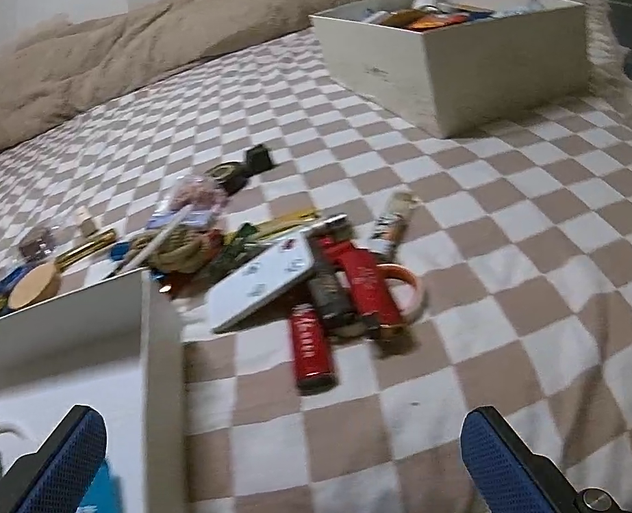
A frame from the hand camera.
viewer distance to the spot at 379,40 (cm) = 43
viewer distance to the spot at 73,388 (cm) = 24
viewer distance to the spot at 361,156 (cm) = 42
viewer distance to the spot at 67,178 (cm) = 64
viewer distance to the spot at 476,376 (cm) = 19
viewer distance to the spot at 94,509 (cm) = 17
